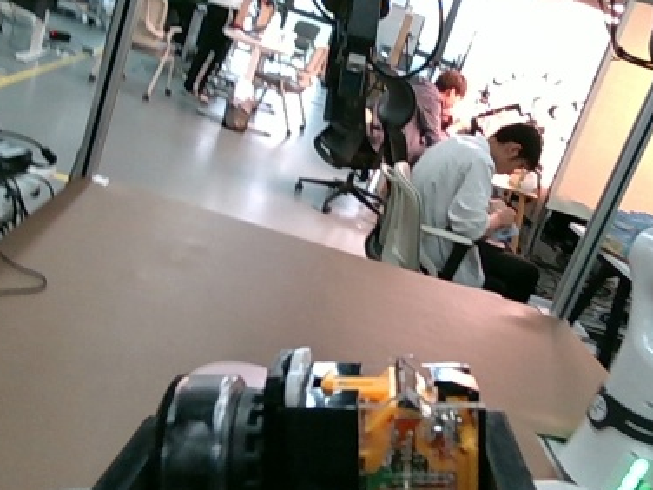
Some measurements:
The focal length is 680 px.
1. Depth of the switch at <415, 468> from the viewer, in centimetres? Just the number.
14.7
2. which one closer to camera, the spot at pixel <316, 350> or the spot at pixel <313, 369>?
spot at pixel <313, 369>
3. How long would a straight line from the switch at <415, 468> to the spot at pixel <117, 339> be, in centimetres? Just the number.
90.3
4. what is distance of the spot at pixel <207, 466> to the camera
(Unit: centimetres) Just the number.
14.5
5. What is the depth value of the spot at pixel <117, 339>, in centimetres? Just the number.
98.9
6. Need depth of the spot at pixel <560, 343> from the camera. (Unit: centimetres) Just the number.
153.8
